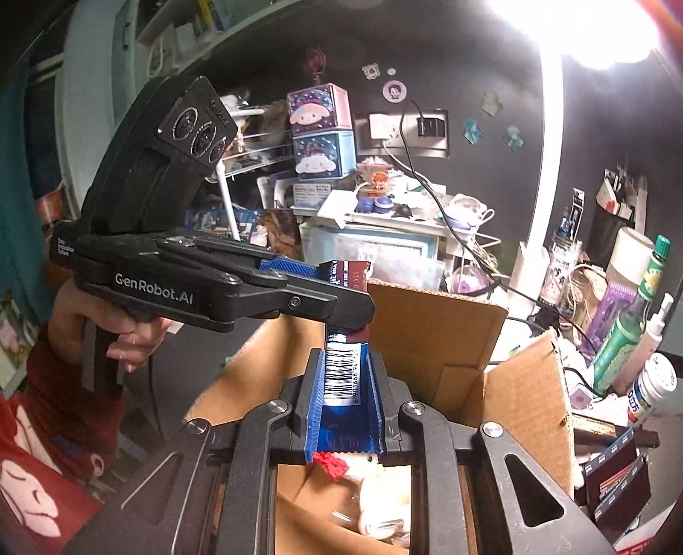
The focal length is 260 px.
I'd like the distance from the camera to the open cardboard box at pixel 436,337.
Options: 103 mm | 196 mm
196 mm
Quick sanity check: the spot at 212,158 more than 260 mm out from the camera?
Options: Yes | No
No
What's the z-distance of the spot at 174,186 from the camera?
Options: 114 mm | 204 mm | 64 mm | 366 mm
114 mm
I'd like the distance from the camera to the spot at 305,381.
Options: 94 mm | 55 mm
94 mm
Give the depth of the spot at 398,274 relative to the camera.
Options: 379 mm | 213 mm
379 mm
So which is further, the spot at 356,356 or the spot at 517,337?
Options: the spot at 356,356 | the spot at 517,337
the spot at 517,337
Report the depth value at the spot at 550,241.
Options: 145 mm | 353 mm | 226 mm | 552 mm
353 mm
